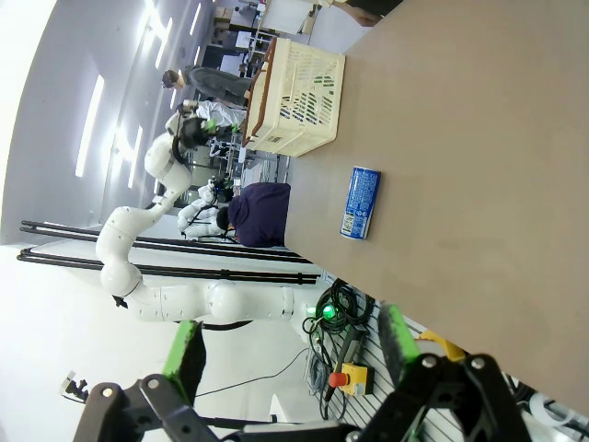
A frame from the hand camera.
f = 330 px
| the blue can at (361, 203) len | 5.2 inches |
| the blue can at (361, 203) width, estimated | 2.0 inches |
